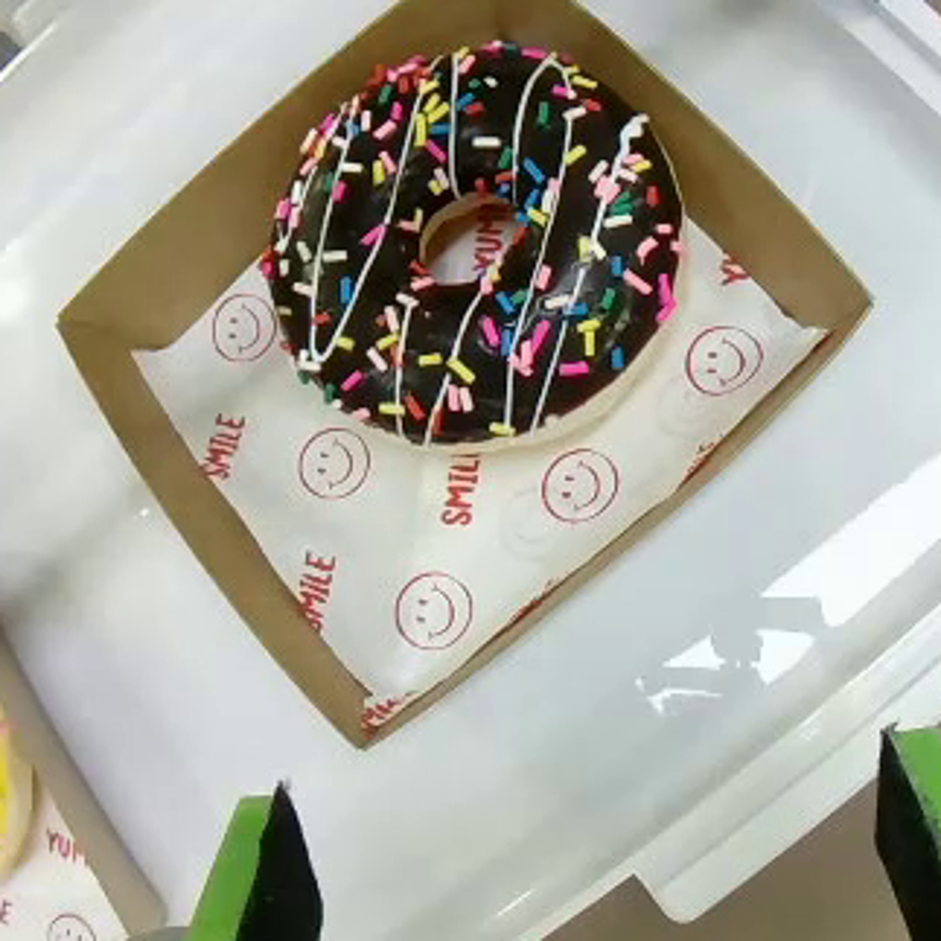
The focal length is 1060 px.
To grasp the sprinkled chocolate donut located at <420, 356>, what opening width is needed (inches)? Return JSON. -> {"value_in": 3.5}
